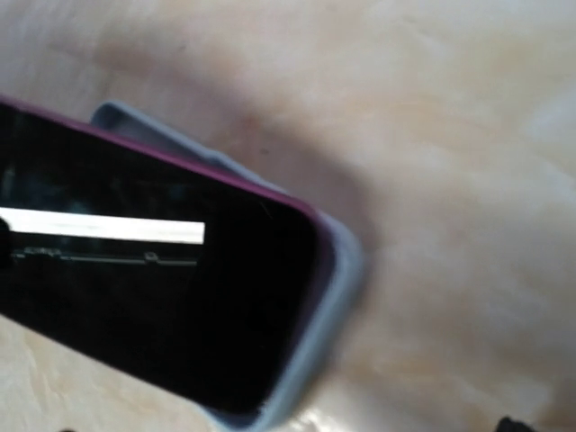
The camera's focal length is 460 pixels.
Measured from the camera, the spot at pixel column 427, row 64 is 0.128 m away.
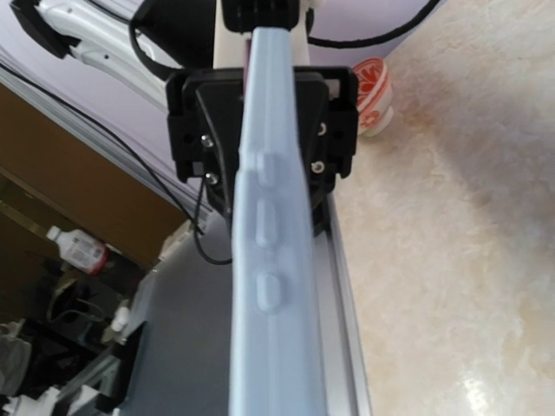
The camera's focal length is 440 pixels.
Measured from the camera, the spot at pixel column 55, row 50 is 0.438 m away.
